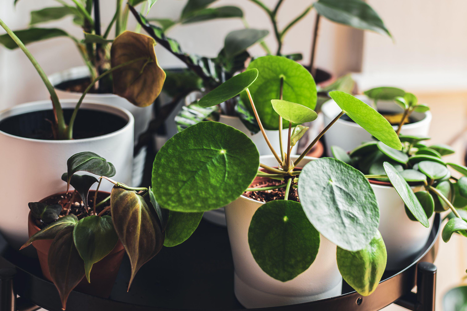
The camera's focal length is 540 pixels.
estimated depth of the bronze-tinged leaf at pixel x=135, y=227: 48 centimetres
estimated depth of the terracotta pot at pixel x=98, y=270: 52 centimetres
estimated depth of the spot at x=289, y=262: 47 centimetres
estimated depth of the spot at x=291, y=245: 48 centimetres
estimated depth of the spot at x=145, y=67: 60 centimetres
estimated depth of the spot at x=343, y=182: 46 centimetres
